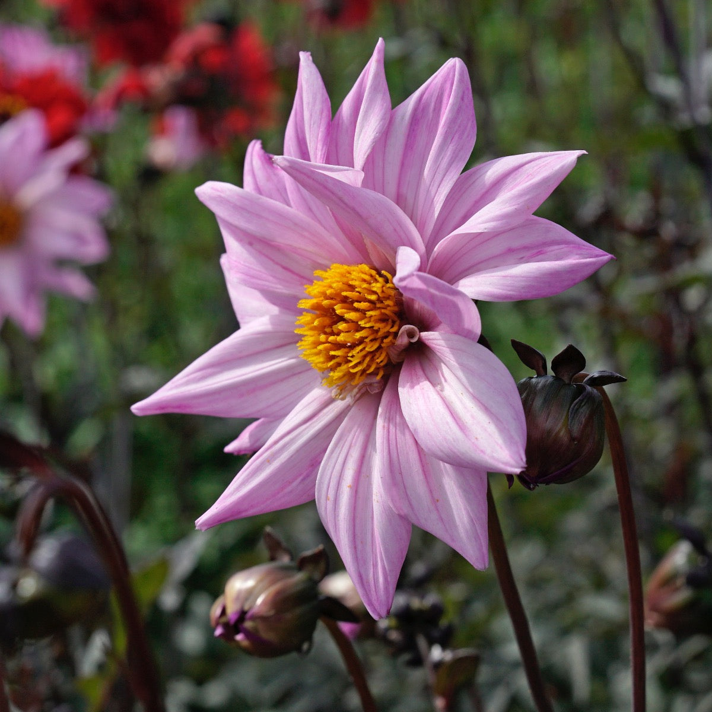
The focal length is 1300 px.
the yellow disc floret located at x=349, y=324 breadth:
1 in
